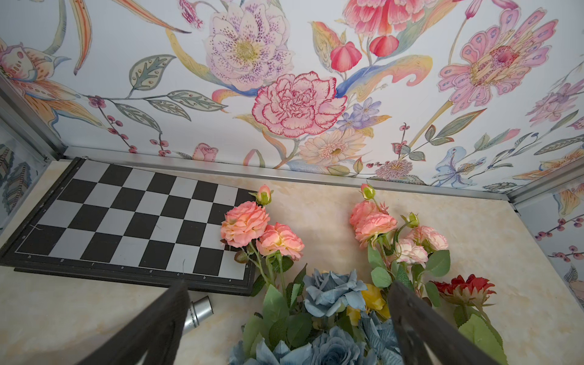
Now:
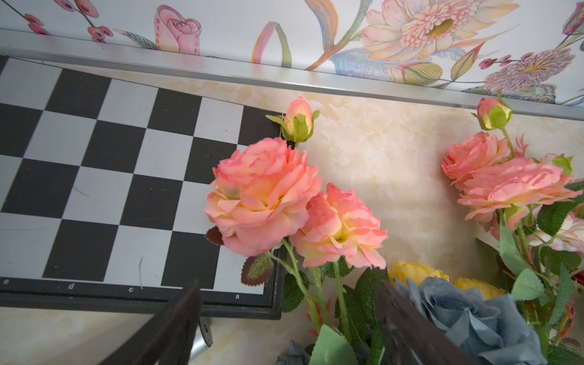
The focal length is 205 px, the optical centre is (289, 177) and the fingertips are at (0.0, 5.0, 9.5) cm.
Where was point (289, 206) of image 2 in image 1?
[254, 226]
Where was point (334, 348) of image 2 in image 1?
[275, 297]
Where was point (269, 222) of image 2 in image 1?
[246, 232]
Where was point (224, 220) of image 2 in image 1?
[228, 232]
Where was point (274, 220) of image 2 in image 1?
[248, 231]
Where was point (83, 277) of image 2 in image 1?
[157, 267]
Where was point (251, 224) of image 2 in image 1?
[239, 232]
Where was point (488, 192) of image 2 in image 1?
[361, 229]
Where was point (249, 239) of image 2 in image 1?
[238, 240]
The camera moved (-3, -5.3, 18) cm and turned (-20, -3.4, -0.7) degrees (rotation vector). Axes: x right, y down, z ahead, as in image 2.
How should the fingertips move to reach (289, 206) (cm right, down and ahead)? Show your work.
Same point in image 1: (254, 226)
Lens distortion: small, but non-square pixels can throw off triangulation
Depth ≈ 11.1 cm
Right of the camera = (x − centre x) × depth ÷ focal length = (289 − 289) × 11.1 ÷ 205 = 0.0 cm
Down from the camera = (y − centre y) × depth ÷ focal length = (206 − 177) × 11.1 ÷ 205 = 1.6 cm
From the fingertips = (right, down, depth) − fingertips = (0.0, 1.6, 11.1) − (0.0, 5.0, 9.5) = (0.0, -3.4, 1.6) cm
If I closed now, would that point be between the fingertips? no
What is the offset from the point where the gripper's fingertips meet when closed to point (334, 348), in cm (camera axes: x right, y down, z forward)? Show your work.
Same point in image 1: (275, 297)
Lens distortion: small
Without the rotation = (275, 297) rotated by (20, 3.4, 0.7) degrees = (287, 214)
Shift in y = 214 − 348 = -134 px
Pixels from centre = 214 − 177 = 37 px
Depth = (focal length × move down − pixels from centre × move ahead) ÷ shift = (205 × (-5.3) − 37 × 18) ÷ (-134) = (-1086.5 − 666) ÷ (-134) = -1752.5 ÷ (-134) = 13.1 cm
Right of the camera ≈ 2.9 cm
Down from the camera ≈ 10.2 cm
From the fingertips = (right, down, depth) − fingertips = (2.9, 10.2, 13.1) − (0.0, 5.0, 9.5) = (2.9, 5.2, 3.6) cm
If I closed now, would that point be between the fingertips? no
